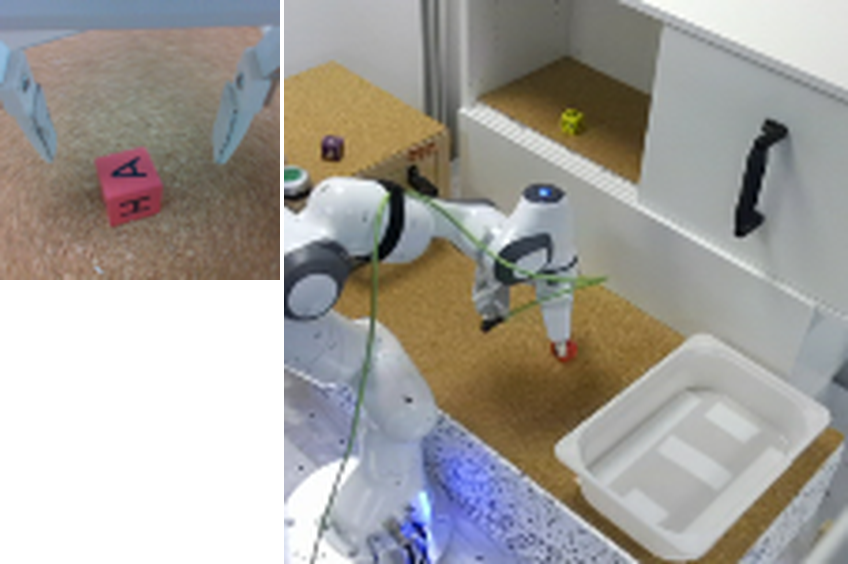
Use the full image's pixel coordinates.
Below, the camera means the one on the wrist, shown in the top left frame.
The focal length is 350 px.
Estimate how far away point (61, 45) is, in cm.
37.2
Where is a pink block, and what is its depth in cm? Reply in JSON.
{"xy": [128, 185], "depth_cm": 20.2}
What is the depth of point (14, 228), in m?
0.223
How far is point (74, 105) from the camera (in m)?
0.302
